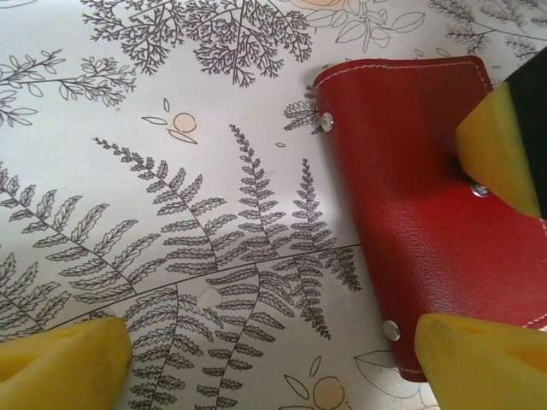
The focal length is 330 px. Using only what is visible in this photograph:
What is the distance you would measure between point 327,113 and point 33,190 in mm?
95

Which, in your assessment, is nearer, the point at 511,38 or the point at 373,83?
the point at 373,83

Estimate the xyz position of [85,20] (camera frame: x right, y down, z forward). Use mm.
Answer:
(-65, -63, 111)

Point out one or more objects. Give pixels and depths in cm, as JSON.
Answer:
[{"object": "wallet", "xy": [419, 196], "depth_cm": 10.8}]

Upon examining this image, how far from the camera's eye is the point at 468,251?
109 mm

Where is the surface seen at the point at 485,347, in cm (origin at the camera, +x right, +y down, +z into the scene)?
(4.4, 3.0, 6.9)

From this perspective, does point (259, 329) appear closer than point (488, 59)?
Yes

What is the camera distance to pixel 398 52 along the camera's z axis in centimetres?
14.2

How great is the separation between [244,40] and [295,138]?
0.140ft

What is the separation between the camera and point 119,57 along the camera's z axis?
0.365ft

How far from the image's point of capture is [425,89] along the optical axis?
0.117m

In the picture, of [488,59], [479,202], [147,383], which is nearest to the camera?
[147,383]

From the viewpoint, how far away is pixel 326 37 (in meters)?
0.134

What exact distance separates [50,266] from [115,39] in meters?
0.077

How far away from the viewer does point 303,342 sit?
10.7cm

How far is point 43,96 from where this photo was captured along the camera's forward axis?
10.3 centimetres

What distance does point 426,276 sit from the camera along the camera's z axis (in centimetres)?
10.3

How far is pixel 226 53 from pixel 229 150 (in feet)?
0.125
